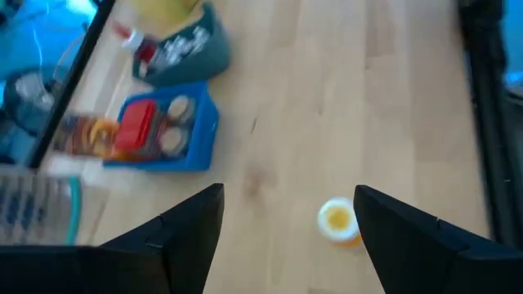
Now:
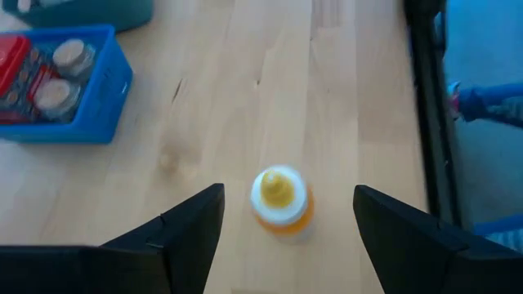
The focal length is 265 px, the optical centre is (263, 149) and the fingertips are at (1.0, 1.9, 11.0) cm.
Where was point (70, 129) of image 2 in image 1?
[184, 164]
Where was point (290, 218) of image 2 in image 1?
[350, 235]
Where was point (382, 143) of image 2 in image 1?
[438, 164]
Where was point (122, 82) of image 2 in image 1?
[213, 121]
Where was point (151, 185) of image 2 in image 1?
[239, 205]
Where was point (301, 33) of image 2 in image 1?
[355, 64]
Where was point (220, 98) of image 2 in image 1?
[288, 130]
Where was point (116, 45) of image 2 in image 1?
[208, 96]
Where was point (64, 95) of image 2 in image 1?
[178, 139]
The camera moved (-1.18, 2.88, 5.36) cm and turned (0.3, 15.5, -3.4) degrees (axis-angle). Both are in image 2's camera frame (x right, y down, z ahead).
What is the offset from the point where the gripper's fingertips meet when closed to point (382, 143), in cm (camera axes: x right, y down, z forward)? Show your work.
In image 1: (438, 164)
Lens distortion: small
With the camera's turn undone = (438, 164) rotated by (-0.3, -15.5, 3.4) degrees = (348, 171)
Parallax in x = 348 - 382 = -34 px
Pixels from centre = 348 - 263 = 85 px
Depth = (focal length × move right - pixels from centre × move ahead) / parallax = (265 × (-1.18) - 85 × 5.36) / (-34) = (-312.7 - 455.6) / (-34) = -768.3 / (-34) = 22.6 cm
Right of the camera = (x - centre x) × depth / focal length = (382 - 263) × 22.6 / 265 = 10.1 cm
Down from the camera = (y - centre y) × depth / focal length = (143 - 149) × 22.6 / 265 = -0.5 cm
Offset = (right, down, depth) - fingertips = (10.1, -0.5, 22.6) - (1.0, 1.9, 11.0) = (9.1, -2.4, 11.6) cm
Is that point where the fingertips would close? no
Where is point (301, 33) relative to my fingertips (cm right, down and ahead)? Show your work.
In image 1: (355, 64)
Lens distortion: small
With the camera's turn undone = (355, 64) rotated by (-0.3, -15.5, 3.4) degrees = (284, 73)
Parallax in y = 73 - 33 = 40 px
Pixels from centre = 73 - 149 = -76 px
Depth = (focal length × move down - pixels from centre × move ahead) / parallax = (265 × 2.88 - (-76) × 5.36) / 40 = (763.2 - (-407.36)) / 40 = 1170.56 / 40 = 29.3 cm
Right of the camera = (x - centre x) × depth / focal length = (301 - 263) × 29.3 / 265 = 4.2 cm
Down from the camera = (y - centre y) × depth / focal length = (33 - 149) × 29.3 / 265 = -12.8 cm
Offset = (right, down, depth) - fingertips = (4.2, -12.8, 29.3) - (1.0, 1.9, 11.0) = (3.2, -14.7, 18.3) cm
Is that point where the fingertips would close? no
